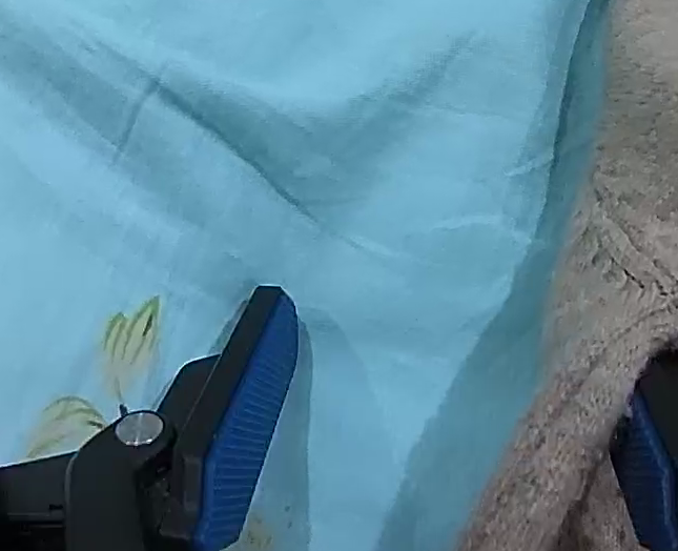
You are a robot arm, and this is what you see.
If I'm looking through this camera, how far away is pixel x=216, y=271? 5.2 in.
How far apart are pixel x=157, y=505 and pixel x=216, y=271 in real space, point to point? 2.3 in.
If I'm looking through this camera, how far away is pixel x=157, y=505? 3.2 in.
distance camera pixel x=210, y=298 5.1 in.
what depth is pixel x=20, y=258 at 5.2 in.
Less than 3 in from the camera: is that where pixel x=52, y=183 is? No.
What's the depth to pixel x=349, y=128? 5.5 in.
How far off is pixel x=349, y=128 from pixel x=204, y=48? 1.7 in.
